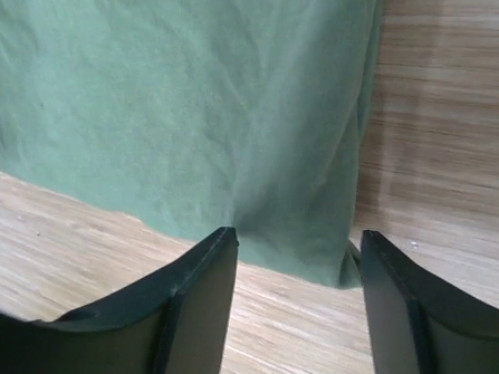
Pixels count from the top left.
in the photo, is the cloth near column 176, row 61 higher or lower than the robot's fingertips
higher
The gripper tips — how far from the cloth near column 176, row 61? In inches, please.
approx. 3.0 inches
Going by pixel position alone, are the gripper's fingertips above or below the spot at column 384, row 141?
below
